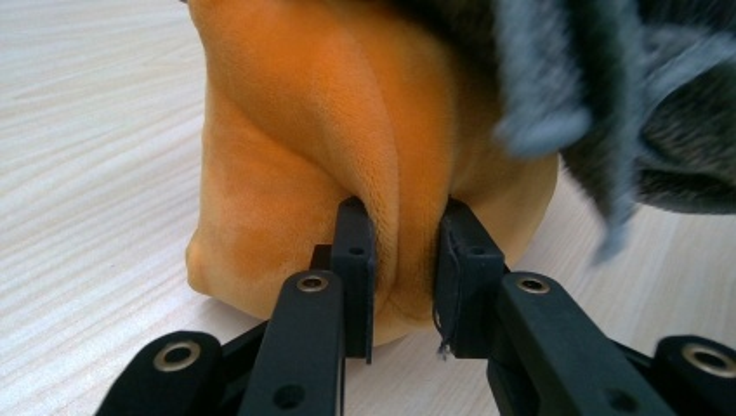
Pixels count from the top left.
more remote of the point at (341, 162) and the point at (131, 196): The point at (131, 196)
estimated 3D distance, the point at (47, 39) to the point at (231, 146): 10.5 in
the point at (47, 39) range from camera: 10.1 in
